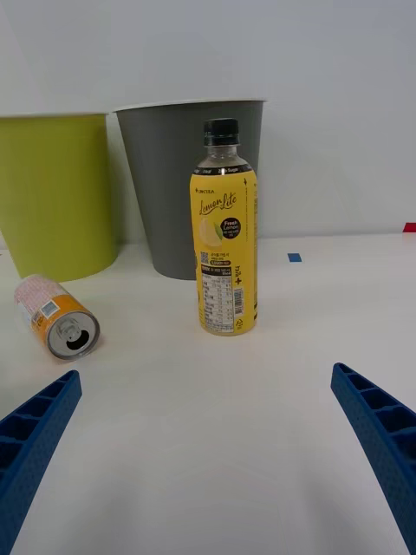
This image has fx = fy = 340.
Prompt: How much jaw opening does the can near (57,316) require?
(A) 5.0 centimeters
(B) 2.8 centimeters
Response: A

Prompt: What's the distance from my viewpoint to the gray bin near (169,186)?
(A) 42.6 centimeters
(B) 16.5 centimeters
(C) 68.3 centimeters
(D) 26.5 centimeters
Response: A

Prompt: Guess how far the can near (57,316) is from the lens.
(A) 19.9 centimeters
(B) 7.8 centimeters
(C) 12.5 centimeters
(D) 31.9 centimeters
Response: D

Prompt: What's the depth of the yellow-orange bottle near (224,238) in this frame?
(A) 90.1 centimeters
(B) 52.6 centimeters
(C) 30.7 centimeters
Response: C

